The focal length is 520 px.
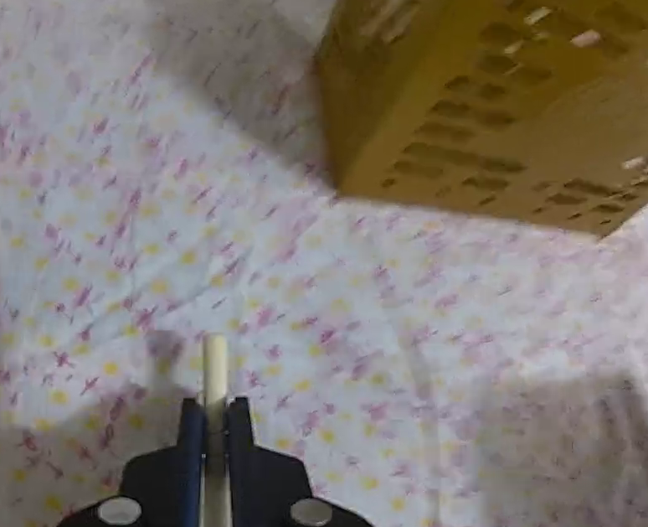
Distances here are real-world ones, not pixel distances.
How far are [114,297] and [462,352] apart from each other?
0.12 m

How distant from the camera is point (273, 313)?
0.16m

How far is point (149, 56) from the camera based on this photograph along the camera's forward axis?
188 mm

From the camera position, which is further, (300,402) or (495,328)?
(495,328)

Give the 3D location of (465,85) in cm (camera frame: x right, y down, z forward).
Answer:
(4.3, -5.1, 14.1)

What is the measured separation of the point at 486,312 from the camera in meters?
0.19

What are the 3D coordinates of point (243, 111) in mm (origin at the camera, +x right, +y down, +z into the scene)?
(-29, -58, 190)

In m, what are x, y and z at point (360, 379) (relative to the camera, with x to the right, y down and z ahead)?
(0.012, 0.037, 0.162)

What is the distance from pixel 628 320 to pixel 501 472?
10.8cm

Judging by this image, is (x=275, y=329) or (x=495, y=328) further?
(x=495, y=328)

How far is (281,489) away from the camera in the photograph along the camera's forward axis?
0.09 m

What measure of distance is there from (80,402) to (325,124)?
135 millimetres

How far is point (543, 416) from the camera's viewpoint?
0.589ft

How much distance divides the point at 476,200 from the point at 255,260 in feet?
0.30

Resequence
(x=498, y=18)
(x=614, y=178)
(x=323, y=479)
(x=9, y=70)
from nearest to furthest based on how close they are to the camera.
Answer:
(x=498, y=18)
(x=323, y=479)
(x=9, y=70)
(x=614, y=178)

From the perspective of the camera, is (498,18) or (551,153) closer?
(498,18)

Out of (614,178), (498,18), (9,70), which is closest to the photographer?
(498,18)

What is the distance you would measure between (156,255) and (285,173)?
57 millimetres

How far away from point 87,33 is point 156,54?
0.03 metres

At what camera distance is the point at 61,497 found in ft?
0.39

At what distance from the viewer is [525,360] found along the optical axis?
18.6 cm

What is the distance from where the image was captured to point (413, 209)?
198 millimetres

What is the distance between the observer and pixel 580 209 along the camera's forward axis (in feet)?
0.68
